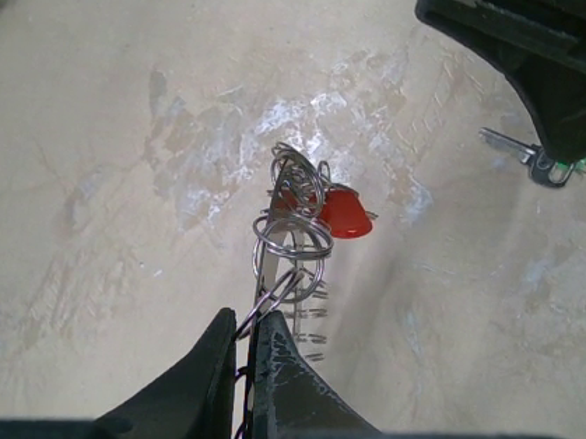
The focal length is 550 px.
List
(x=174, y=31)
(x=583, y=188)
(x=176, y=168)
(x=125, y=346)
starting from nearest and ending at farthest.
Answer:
1. (x=583, y=188)
2. (x=125, y=346)
3. (x=176, y=168)
4. (x=174, y=31)

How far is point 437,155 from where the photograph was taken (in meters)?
0.308

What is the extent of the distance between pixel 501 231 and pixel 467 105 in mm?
75

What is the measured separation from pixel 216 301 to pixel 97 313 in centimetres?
8.0

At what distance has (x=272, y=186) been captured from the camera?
328 mm

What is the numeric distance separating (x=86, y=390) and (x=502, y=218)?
0.261m

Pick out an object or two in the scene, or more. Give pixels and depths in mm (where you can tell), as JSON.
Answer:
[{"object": "beige table", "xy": [80, 169], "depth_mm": 366}, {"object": "silver metal keyring", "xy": [290, 257]}]

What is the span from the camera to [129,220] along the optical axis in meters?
0.347

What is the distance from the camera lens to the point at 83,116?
1.234 ft

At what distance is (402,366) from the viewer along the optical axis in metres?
0.284

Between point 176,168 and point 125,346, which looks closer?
point 125,346

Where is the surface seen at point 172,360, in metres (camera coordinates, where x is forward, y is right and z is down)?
(0.316, -0.071, 0.082)

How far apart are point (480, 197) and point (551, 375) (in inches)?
3.81

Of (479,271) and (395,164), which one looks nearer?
(479,271)

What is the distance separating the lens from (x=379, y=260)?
0.301 meters

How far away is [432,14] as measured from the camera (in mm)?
173

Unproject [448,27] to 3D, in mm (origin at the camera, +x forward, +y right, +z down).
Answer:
(176, 50, -62)

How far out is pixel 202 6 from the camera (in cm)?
37.5
